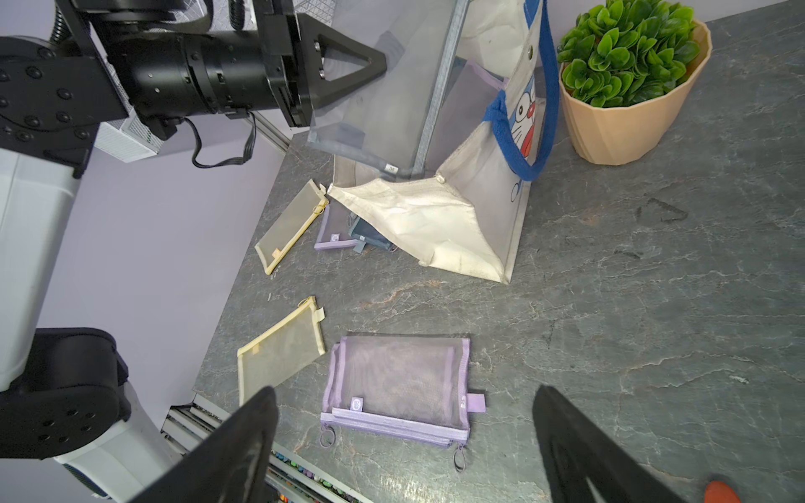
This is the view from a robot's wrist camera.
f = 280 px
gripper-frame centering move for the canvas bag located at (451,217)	49 millimetres to the right and 25 millimetres down.
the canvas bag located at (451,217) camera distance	310 millimetres.
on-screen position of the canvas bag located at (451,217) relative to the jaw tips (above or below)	Above.
